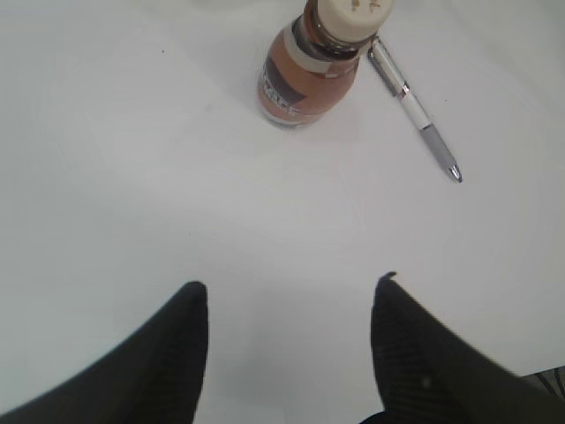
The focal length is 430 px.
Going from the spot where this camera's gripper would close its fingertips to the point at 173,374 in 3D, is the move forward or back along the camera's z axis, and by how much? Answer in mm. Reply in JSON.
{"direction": "back", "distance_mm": 33}

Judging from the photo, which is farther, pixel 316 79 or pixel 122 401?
pixel 316 79

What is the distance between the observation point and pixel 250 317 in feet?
1.123

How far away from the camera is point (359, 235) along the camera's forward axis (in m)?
0.358

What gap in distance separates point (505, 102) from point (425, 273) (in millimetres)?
166

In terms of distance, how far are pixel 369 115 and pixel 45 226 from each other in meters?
0.264

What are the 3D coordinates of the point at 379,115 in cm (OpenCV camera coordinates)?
(8.0, -6.9, 36.3)

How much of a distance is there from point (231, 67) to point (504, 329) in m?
0.319

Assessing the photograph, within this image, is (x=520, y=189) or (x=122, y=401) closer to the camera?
(x=122, y=401)

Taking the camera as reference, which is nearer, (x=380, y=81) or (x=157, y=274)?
(x=157, y=274)

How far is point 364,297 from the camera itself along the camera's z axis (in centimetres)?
35.8

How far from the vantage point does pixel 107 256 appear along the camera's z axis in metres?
0.326

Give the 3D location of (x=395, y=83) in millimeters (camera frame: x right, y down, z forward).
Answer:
(93, -94, 359)

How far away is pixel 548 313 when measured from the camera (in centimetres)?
38.5

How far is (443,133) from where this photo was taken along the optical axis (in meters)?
0.372

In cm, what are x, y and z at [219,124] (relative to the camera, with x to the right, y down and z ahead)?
(-5.0, -5.7, 34.2)

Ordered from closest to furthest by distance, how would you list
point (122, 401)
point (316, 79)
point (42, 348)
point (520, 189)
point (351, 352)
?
1. point (122, 401)
2. point (316, 79)
3. point (42, 348)
4. point (351, 352)
5. point (520, 189)

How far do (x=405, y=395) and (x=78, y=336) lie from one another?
29.4 centimetres

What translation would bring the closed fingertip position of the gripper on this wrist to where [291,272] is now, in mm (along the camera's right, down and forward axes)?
(4, 28, 228)

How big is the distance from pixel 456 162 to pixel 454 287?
0.105m

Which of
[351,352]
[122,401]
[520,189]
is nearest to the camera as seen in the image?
[122,401]

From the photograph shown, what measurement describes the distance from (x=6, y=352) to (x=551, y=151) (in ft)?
1.533

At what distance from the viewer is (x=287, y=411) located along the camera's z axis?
0.346 metres

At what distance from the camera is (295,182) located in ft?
1.149

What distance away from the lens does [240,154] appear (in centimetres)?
34.4

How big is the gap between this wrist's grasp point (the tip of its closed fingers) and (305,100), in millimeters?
175

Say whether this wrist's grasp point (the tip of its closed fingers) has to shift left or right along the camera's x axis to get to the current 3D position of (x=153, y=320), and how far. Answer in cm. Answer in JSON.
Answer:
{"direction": "left", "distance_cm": 3.1}
